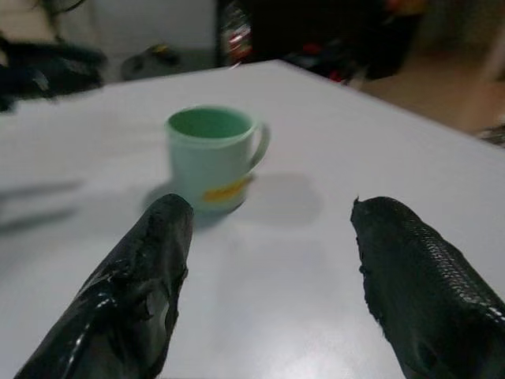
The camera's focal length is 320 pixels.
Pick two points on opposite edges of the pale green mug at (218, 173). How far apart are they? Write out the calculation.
Physical span ≈ 10.4 cm
Endpoints: (218, 106), (218, 210)
Apparent span = 210 − 106 = 104 px
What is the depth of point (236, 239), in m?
0.28
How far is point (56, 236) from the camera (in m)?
0.28
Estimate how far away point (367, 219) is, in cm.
9.2
